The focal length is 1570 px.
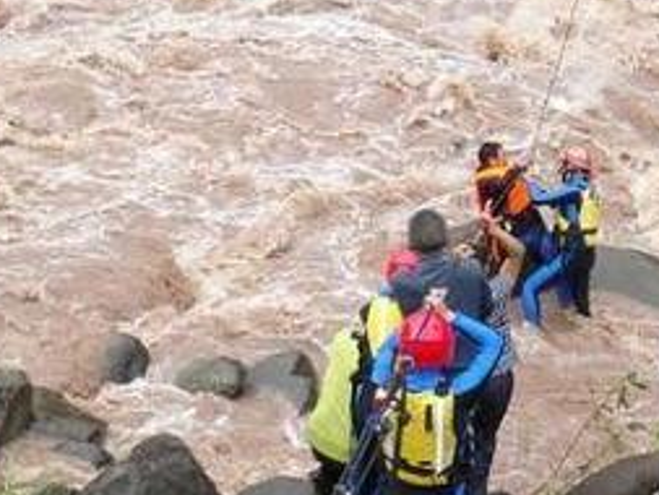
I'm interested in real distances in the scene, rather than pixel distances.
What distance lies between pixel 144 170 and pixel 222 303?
1.71 meters

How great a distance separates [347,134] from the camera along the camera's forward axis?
11.1m

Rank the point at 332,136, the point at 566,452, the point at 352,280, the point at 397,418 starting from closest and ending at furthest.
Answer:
the point at 397,418, the point at 566,452, the point at 352,280, the point at 332,136

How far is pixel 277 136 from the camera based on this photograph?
1101 centimetres

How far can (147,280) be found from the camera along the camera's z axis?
913 cm

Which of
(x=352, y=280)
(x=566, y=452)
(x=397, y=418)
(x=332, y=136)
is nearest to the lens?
(x=397, y=418)

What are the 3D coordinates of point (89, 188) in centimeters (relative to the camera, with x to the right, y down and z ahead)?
(-152, -38, 1014)

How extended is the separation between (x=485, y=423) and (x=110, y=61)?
21.2 feet

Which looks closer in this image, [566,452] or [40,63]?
[566,452]

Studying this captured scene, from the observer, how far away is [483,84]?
12.1 m

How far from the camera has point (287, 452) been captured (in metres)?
7.66

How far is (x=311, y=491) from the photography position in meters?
6.42

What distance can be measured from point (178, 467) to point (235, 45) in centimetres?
676

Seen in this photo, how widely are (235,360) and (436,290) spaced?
316 cm

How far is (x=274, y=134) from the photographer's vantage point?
435 inches

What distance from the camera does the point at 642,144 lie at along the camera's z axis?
11438 millimetres

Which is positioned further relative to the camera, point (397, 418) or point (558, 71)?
point (558, 71)

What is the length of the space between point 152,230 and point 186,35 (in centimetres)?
317

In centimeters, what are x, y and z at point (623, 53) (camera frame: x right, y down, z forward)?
(244, -161, 1280)

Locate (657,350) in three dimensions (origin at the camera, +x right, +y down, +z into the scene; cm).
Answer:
(187, 59, 886)

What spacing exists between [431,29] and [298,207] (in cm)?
351

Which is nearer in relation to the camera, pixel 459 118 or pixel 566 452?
pixel 566 452

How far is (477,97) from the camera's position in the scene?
38.8ft
